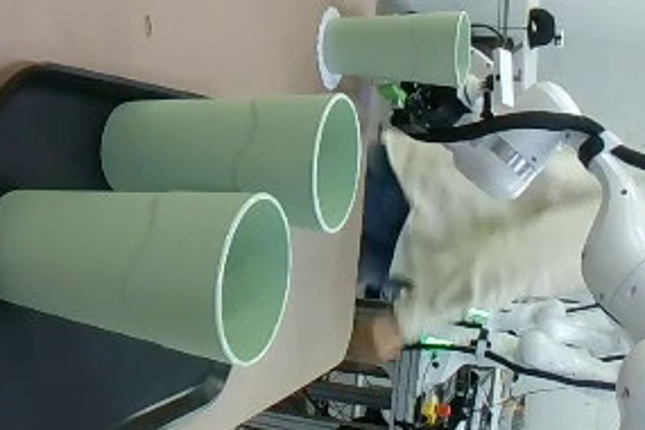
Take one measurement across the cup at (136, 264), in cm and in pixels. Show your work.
Physical span ≈ 7.1 cm
Opposite edges: (135, 336), (137, 194)
Span in the image = √((137 - 135)² + (336 - 194)²) = 142 px
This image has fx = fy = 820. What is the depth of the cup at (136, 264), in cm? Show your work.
Depth = focal length · physical span / span in the image = 820 · 7.1 / 142 = 41.0 cm
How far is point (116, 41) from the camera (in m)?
0.547
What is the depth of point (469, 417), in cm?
286.2
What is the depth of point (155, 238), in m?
0.385
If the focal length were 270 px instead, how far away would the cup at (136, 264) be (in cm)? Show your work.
Depth = focal length · physical span / span in the image = 270 · 7.1 / 142 = 13.5 cm
